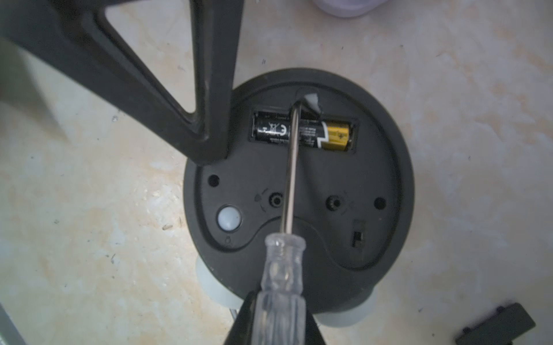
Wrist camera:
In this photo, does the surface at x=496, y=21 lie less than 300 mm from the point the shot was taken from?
yes
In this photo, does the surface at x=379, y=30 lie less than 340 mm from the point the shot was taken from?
yes
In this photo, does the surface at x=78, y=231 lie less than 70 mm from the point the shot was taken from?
no
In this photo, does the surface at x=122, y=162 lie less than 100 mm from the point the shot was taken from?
no
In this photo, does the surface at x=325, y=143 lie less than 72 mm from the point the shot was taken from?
no
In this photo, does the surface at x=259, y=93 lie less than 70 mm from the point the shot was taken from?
no
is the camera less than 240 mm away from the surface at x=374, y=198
yes
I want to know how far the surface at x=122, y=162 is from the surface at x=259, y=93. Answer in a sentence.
A straight line from the surface at x=122, y=162 to the surface at x=259, y=93 would be 126 mm long.
